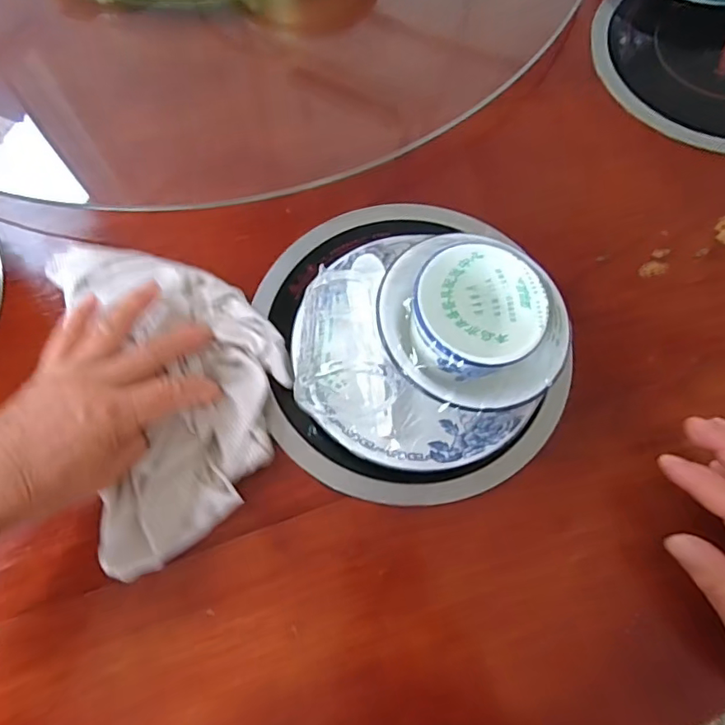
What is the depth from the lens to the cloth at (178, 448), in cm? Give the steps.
Edge pixels: (86, 244), (147, 574)
True size across the view ~ 21.8 cm
Size in the image = sqrt((147 - 86)**2 + (574 - 244)**2) = 336 px
Focal length ~ 530 px
Depth = focal length * true size / size in the image = 530 * 21.8 / 336 = 34.4 cm
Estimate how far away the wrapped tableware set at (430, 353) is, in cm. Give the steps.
Edge pixels: (290, 353), (571, 353)
True size across the view ~ 17.0 cm
Size in the image = 571 - 290 = 281 px
Depth = focal length * true size / size in the image = 530 * 17.0 / 281 = 32.1 cm
